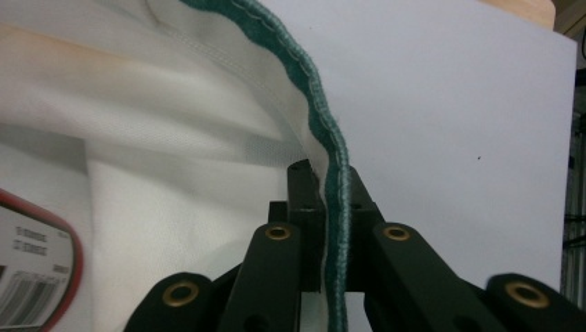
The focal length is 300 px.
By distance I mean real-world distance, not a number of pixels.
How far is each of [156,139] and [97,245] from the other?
5.6 centimetres

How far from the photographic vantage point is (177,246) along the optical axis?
0.127 metres

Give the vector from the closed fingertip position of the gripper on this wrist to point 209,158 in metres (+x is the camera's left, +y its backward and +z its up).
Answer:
(0.052, -0.046, 0.010)

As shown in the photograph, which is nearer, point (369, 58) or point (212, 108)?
point (212, 108)

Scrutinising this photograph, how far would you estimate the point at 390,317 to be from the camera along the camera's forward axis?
62 millimetres

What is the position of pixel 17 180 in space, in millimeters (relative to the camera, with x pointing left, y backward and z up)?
(141, -153, -8)

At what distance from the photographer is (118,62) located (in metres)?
0.150

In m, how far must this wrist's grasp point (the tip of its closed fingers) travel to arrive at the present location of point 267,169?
0.054

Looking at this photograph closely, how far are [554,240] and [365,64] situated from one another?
155 millimetres

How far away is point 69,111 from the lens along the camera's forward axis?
13.8 centimetres

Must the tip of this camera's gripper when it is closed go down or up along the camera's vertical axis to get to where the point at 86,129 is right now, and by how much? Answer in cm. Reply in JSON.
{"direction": "up", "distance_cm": 2.4}

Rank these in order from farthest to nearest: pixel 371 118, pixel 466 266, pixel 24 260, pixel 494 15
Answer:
pixel 494 15 → pixel 371 118 → pixel 466 266 → pixel 24 260

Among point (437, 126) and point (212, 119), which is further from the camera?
point (437, 126)

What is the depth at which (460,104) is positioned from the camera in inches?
8.03

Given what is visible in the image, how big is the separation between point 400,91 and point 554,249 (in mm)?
126

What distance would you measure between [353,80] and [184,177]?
12.7cm

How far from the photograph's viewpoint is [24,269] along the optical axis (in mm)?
102

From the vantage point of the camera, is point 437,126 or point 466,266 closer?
point 466,266

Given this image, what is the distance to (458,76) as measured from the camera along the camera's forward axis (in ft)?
0.706

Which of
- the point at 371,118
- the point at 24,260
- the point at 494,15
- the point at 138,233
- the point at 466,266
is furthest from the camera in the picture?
the point at 494,15

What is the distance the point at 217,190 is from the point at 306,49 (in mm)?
123

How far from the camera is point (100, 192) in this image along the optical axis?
136 mm

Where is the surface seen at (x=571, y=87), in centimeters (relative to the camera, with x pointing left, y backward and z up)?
(-20.7, -22.1, 5.8)

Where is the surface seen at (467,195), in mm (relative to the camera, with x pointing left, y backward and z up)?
(-102, -174, -18)

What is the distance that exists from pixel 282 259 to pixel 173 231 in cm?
8.5

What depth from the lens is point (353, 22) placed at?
23.0 cm

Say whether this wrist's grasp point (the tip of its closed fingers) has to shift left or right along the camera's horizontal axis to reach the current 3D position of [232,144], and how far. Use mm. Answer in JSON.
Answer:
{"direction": "left", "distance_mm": 41}
